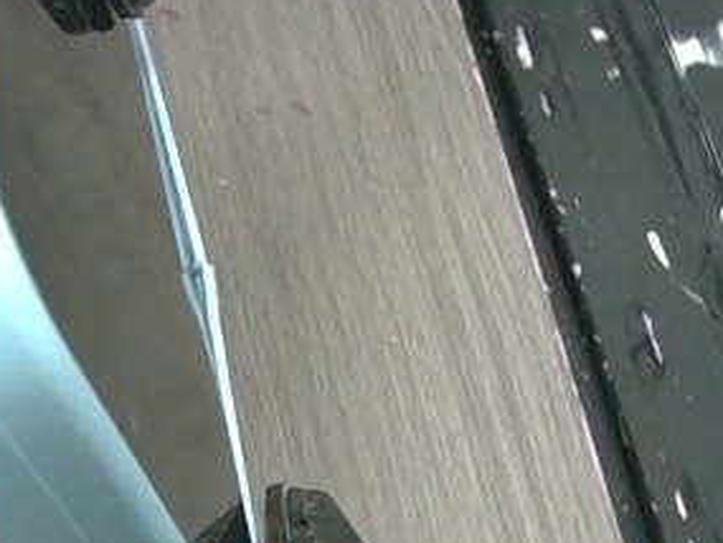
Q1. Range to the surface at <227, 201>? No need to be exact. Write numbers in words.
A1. four hundred thirty-two millimetres

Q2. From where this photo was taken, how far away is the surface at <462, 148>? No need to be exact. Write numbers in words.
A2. four hundred thirty-three millimetres

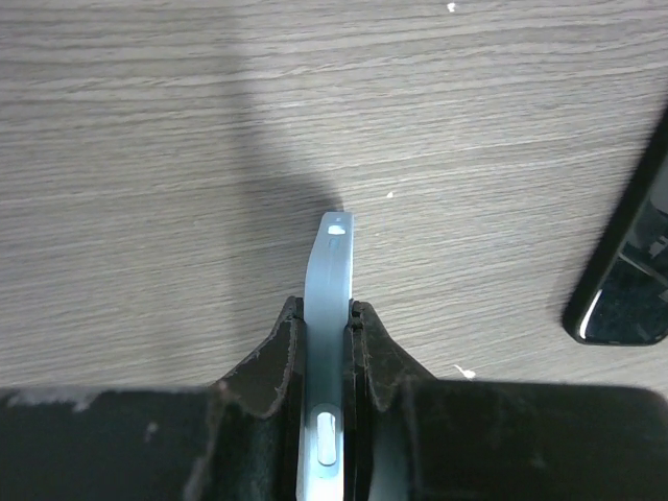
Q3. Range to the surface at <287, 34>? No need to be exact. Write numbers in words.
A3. one hundred fifty-three millimetres

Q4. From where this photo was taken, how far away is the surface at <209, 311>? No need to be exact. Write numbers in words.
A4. one hundred ninety-five millimetres

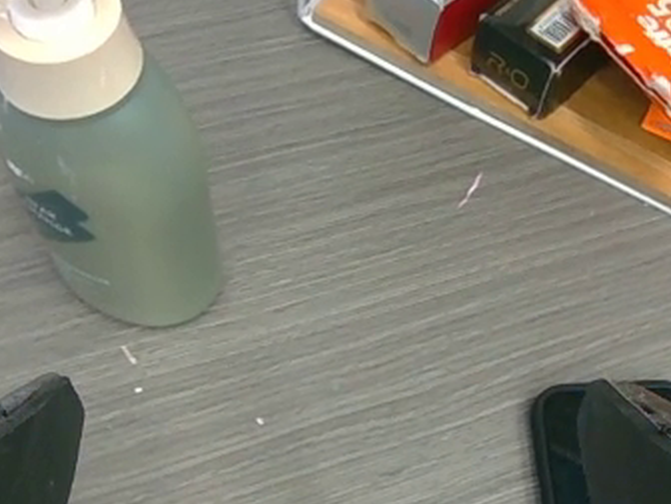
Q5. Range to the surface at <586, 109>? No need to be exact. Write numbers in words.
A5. four hundred fifty-six millimetres

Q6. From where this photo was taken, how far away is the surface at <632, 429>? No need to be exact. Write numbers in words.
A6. one hundred twenty-two millimetres

